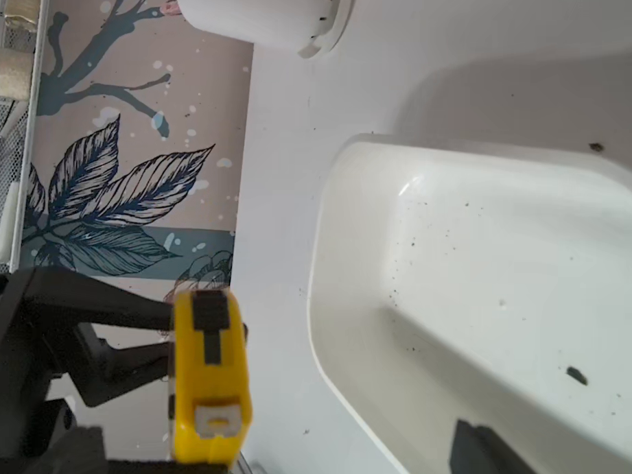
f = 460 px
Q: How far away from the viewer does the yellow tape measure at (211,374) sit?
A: Approximately 5.4 inches.
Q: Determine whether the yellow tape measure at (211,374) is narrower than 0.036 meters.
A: yes
